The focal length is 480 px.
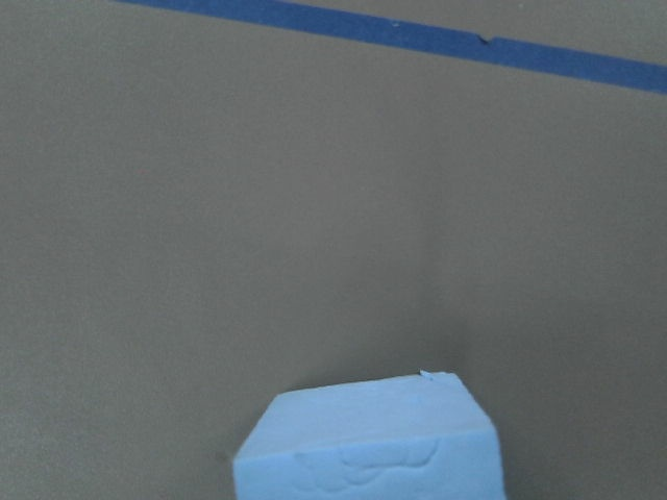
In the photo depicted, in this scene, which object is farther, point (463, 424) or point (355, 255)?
point (355, 255)

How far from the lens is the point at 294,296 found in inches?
6.96

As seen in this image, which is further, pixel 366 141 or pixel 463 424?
pixel 366 141

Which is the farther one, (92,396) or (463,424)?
(92,396)

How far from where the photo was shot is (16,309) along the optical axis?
0.182m

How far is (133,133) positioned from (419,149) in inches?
4.19

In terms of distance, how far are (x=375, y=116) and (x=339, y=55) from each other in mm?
26

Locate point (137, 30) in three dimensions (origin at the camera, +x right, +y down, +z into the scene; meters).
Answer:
(-0.074, -0.084, 0.182)

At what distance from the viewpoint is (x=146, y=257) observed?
18.0 cm

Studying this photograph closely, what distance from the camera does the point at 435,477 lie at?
107mm

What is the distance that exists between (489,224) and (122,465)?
0.161 m

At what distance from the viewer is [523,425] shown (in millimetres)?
171

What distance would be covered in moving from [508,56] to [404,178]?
0.057 m

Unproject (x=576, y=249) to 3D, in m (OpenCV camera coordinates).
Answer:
(0.086, -0.001, 0.172)

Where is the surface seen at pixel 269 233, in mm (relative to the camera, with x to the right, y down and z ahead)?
(-24, -7, 178)

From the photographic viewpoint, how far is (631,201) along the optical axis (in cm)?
17.1

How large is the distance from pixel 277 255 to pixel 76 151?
86mm

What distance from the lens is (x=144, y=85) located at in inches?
7.15

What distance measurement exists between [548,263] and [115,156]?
0.537 ft

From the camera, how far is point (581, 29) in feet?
0.568

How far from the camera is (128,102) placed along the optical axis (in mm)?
182
